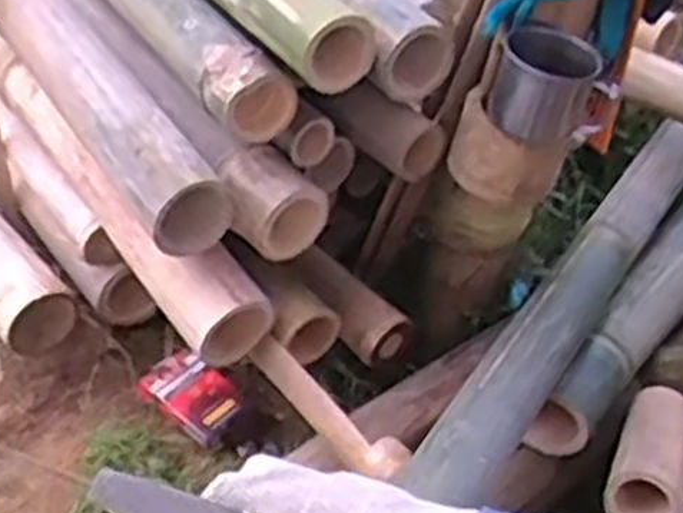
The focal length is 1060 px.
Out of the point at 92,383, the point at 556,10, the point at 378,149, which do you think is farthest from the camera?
the point at 92,383

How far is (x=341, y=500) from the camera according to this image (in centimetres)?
52.9

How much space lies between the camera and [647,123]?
1392 mm

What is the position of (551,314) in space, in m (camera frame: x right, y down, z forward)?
(0.188, 0.052, 0.946)

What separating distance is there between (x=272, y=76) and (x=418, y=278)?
31.6cm

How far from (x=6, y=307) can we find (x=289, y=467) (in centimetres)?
47.3

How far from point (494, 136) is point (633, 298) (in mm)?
300

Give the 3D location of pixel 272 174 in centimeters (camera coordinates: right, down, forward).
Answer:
(-5.5, -6.6, 84.9)

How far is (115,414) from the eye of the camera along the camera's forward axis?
3.292 feet

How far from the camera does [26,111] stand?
1.01 meters

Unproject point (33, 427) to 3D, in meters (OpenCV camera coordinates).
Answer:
(-0.282, 0.157, 0.981)

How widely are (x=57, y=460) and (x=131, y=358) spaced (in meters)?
0.14

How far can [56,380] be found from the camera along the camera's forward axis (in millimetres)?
1017

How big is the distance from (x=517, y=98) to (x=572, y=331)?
0.763 feet

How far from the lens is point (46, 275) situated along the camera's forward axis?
958 millimetres

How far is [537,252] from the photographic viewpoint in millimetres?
1218

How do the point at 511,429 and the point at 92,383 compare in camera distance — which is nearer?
the point at 511,429

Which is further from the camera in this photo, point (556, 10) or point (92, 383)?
point (92, 383)

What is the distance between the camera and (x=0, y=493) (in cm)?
93.2

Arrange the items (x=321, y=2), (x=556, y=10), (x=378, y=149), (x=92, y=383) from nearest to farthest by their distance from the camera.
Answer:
(x=321, y=2), (x=556, y=10), (x=378, y=149), (x=92, y=383)

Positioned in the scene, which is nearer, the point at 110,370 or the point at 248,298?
the point at 248,298

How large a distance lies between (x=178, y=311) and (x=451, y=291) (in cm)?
32.1

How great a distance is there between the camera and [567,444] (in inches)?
36.96
